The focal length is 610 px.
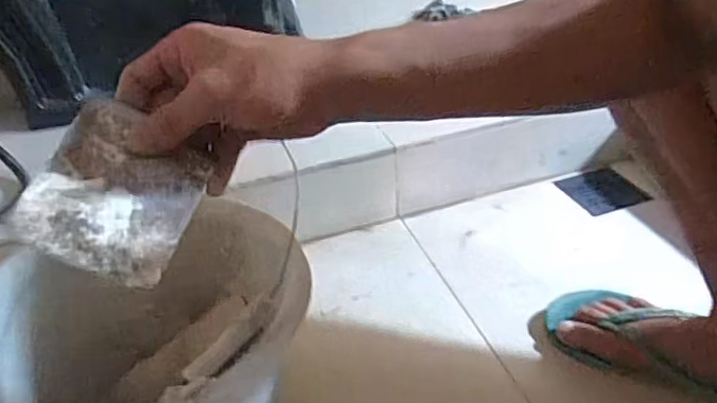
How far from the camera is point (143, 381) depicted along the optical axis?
58.6 cm

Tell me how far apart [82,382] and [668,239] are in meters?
0.679

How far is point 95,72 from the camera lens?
93.8 centimetres

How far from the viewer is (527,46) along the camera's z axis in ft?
1.184

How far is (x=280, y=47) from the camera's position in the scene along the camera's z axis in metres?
0.333

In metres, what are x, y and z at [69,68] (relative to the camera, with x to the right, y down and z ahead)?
(-0.438, -0.202, 0.922)

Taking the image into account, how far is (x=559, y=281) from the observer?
0.723 meters

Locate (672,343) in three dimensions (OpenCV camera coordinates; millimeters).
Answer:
(302, 136, 585)

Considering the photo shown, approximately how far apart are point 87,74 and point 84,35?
0.062 m

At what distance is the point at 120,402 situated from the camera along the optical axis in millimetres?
578

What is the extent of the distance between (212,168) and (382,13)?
3.736 ft

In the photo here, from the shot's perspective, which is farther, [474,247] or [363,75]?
[474,247]

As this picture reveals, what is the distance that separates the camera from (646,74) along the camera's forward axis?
37.6cm

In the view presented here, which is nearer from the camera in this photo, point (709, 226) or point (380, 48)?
point (380, 48)

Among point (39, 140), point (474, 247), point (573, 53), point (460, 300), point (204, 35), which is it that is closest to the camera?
point (204, 35)

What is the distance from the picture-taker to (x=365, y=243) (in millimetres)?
811

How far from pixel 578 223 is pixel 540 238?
6.2 centimetres

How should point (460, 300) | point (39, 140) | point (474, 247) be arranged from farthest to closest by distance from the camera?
point (39, 140) > point (474, 247) > point (460, 300)

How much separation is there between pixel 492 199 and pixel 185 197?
1.977ft

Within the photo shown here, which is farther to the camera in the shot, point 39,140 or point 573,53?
point 39,140

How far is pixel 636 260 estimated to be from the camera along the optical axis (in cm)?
72.7

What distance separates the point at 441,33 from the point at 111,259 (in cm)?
21.9

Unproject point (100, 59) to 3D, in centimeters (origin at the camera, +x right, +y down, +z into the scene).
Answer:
(-40.1, -22.0, 94.3)
